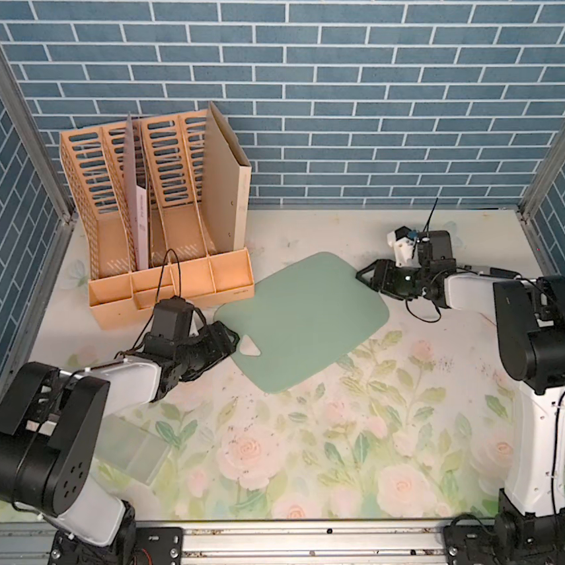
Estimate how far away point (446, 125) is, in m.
1.083
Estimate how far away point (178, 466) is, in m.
0.837
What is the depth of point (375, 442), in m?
0.867
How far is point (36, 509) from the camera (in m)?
0.452
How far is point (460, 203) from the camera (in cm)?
127.7
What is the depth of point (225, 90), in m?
1.020
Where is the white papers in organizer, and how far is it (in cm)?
(137, 203), 87.2 cm
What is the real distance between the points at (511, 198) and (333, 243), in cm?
49.5
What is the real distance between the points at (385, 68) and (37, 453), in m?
0.883
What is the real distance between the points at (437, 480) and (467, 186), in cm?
71.1
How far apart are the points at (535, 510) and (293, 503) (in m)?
0.361
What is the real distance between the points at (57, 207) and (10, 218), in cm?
21.0
